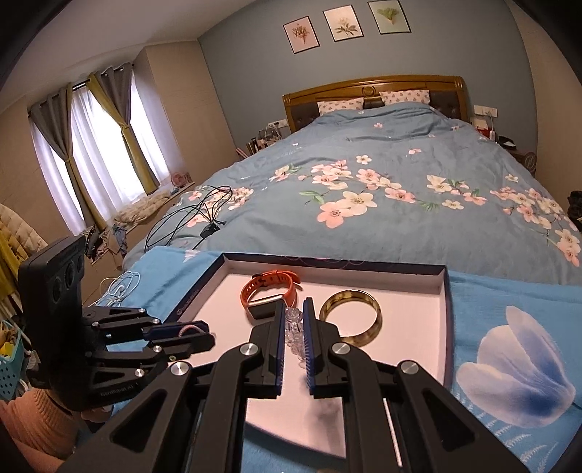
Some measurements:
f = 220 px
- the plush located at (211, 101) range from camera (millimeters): plush not found
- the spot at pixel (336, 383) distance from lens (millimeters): 66
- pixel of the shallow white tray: (407, 327)
